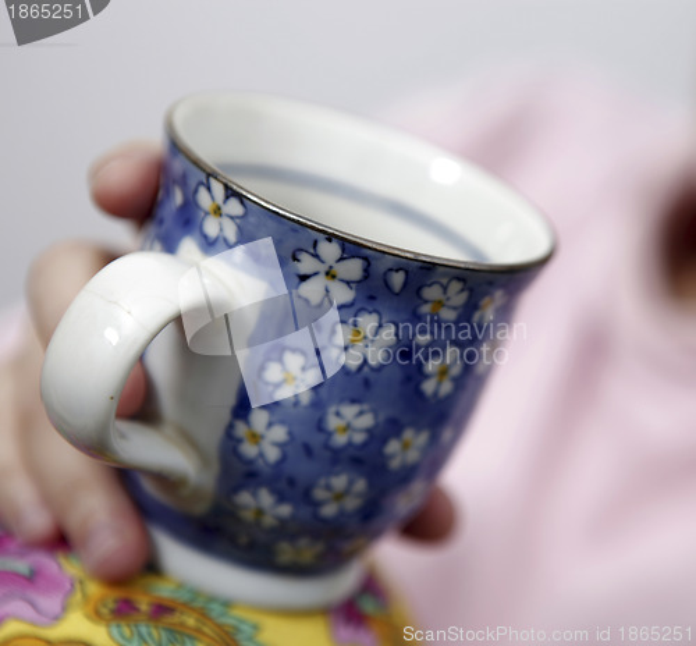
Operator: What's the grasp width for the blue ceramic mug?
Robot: I'd say 8.0 centimeters.
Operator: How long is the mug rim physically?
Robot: Somewhere around 8.7 centimeters.
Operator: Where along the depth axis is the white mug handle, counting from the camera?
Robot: It's about 23.2 centimeters away.
